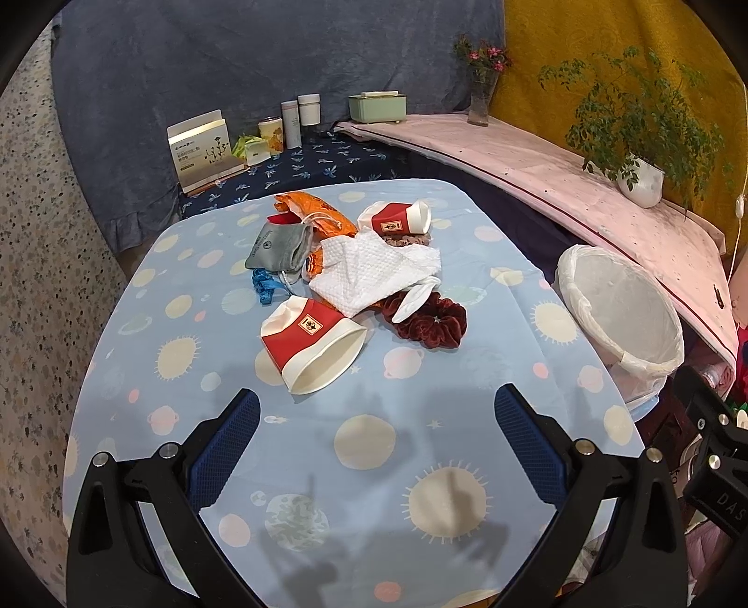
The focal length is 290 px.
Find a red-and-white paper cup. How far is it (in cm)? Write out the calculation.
Pixel: (310, 340)
Edges: (280, 371), (337, 311)
Apparent size = sqrt((337 - 280)^2 + (371 - 311)^2) = 83 px
Real size ≈ 7.8 cm
Distance from the camera = focal length * real size / apparent size = 290 * 7.8 / 83 = 27.3 cm
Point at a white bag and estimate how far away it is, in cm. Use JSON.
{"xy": [619, 290], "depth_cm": 38.9}
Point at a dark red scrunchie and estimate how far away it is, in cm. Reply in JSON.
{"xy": [437, 323], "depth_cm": 28.1}
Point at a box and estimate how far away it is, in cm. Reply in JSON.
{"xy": [367, 108], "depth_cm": 85.3}
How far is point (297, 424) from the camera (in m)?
0.23
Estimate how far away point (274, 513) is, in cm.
17.1
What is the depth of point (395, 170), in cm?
88.8
